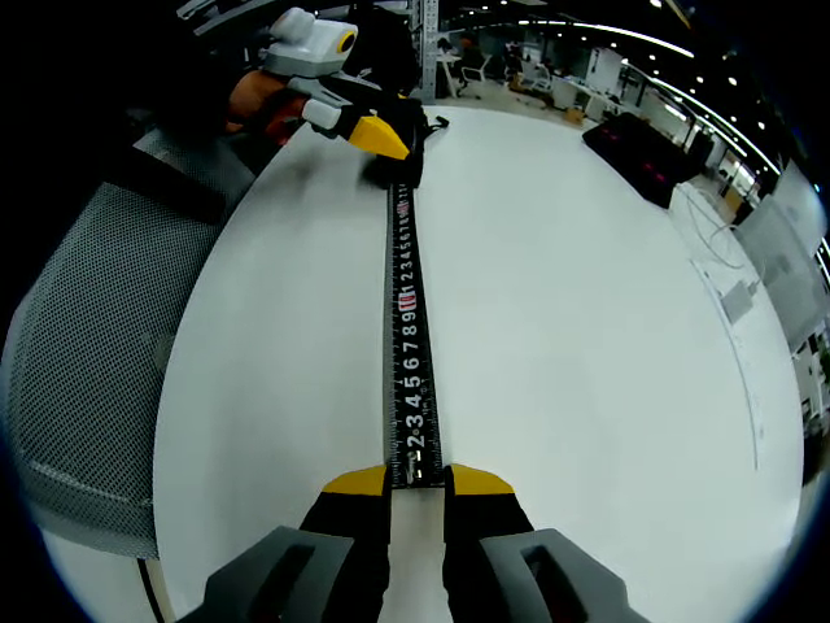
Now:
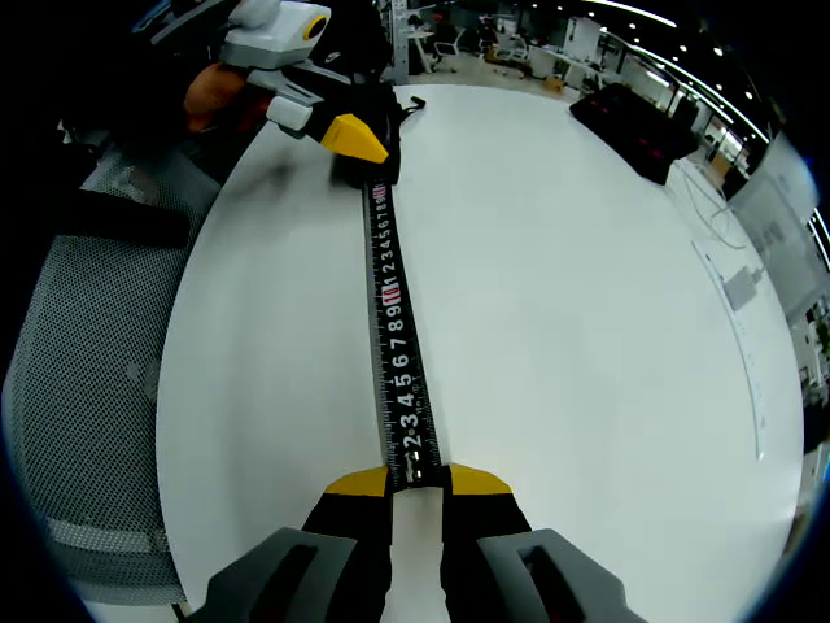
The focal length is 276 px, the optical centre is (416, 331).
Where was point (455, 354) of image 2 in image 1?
[459, 334]
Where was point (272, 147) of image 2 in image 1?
[306, 146]
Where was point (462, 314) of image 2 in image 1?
[467, 301]
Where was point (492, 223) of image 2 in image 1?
[500, 229]
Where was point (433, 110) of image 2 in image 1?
[456, 130]
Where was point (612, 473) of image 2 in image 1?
[605, 462]
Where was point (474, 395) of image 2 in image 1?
[473, 370]
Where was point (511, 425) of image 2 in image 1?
[507, 401]
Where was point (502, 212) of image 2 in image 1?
[511, 221]
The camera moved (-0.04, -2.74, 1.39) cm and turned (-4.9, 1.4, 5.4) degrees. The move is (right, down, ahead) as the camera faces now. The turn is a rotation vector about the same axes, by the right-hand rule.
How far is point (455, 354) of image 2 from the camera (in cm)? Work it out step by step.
Same point in image 1: (459, 334)
Lens distortion: small
Corrected for the turn = (459, 334) rotated by (4.9, -1.4, -5.4) degrees = (451, 307)
Disparity in y = 307 − 354 = -47 px
Pixels from centre = 307 − 331 = -24 px
Depth = (focal length × move down − pixels from centre × move ahead) / disparity = (276 × (-2.74) − (-24) × 1.39) / (-47) = (-756.24 − (-33.36)) / (-47) = -722.88 / (-47) = 15.4 cm
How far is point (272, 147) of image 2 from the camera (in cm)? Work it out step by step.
Same point in image 1: (306, 146)
Lens distortion: too large to triangulate
Depth by eye ≈ 27.3 cm
